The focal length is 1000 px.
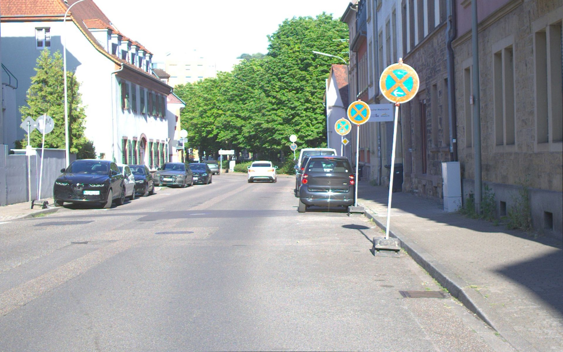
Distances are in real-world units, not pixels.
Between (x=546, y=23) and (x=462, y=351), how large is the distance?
30.4 feet

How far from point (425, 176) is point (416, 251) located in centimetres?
1815

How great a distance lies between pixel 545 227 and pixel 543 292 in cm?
613

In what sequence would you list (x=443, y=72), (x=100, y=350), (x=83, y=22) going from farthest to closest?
1. (x=83, y=22)
2. (x=443, y=72)
3. (x=100, y=350)

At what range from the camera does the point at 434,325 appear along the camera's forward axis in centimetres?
966

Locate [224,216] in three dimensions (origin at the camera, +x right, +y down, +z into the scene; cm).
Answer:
(-140, 109, 2542)

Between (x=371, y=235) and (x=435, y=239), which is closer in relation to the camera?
(x=435, y=239)

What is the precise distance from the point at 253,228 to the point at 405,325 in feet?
39.1

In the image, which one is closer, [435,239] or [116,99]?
[435,239]

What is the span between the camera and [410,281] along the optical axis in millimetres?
12967

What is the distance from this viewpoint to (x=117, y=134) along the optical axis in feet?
188

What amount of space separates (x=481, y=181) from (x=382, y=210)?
116 inches

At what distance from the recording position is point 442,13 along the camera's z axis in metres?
29.1

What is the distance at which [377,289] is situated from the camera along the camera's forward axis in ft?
39.8

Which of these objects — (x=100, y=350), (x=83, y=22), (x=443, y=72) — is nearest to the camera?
(x=100, y=350)

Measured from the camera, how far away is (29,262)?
631 inches

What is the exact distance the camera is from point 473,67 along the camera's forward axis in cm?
2367

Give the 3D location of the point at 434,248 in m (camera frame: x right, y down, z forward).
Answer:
(2.42, 1.17, 15.69)

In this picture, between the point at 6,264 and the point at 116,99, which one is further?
the point at 116,99

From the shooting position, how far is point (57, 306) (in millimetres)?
11404

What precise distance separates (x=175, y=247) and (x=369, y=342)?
30.1 feet

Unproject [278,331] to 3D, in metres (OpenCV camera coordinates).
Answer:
(-0.01, 1.50, 9.57)

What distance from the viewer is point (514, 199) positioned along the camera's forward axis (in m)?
19.1
